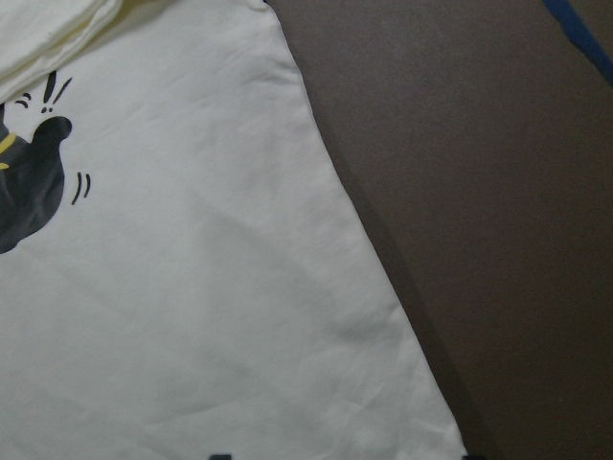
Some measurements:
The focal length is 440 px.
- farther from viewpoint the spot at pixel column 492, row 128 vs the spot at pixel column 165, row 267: the spot at pixel column 165, row 267
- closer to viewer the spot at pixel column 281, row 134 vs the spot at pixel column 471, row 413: the spot at pixel column 471, row 413
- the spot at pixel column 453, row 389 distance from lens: 199mm
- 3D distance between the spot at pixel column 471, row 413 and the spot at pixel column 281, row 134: 170mm
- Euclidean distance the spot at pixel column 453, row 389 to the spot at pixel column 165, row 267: 163mm
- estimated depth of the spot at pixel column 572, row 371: 187mm
